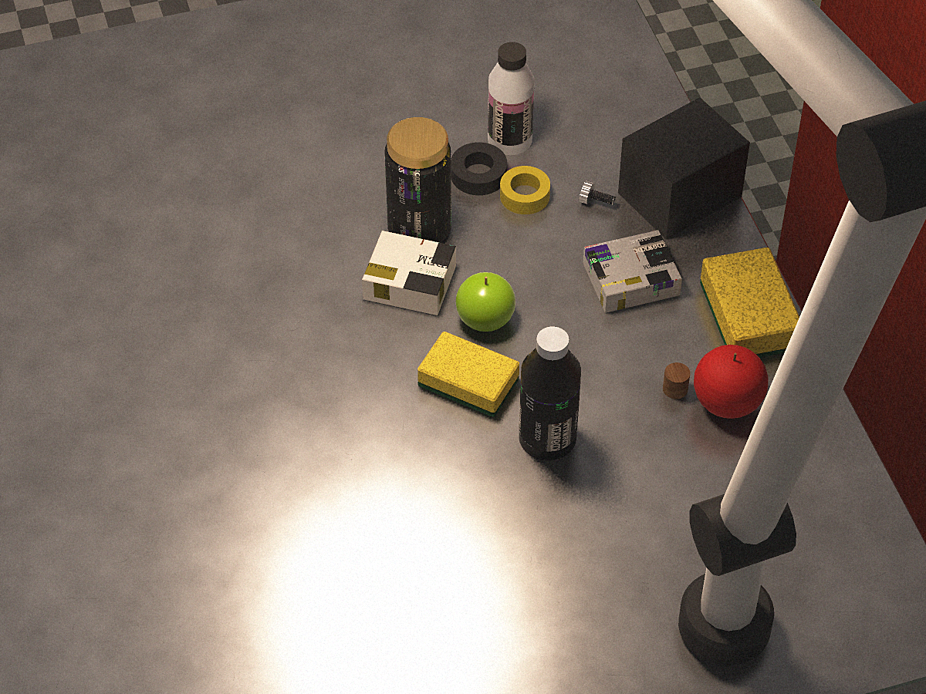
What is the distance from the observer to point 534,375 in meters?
2.015

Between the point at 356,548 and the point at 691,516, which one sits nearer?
the point at 691,516

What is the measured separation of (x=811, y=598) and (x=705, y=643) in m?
0.129

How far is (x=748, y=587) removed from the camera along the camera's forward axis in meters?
1.885

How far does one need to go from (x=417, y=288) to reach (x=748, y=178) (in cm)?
154.7

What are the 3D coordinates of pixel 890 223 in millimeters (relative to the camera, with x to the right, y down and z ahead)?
(273, -79, 1370)

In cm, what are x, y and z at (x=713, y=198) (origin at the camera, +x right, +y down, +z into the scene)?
(26.6, -15.8, 228.3)

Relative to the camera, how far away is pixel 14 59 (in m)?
2.451

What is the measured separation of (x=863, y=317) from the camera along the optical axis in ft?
4.848

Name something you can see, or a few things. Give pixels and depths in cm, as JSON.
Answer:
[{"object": "bottle", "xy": [549, 397], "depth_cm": 202.1}, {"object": "sponge", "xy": [468, 374], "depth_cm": 213.0}]

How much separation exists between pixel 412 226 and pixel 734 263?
0.335 m

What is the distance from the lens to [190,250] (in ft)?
7.449

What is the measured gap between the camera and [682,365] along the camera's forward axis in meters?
2.140

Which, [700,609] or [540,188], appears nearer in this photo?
[700,609]

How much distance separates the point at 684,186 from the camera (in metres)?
2.231

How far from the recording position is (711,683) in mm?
1944

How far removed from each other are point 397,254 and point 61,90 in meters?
0.473

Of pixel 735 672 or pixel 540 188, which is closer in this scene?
pixel 735 672
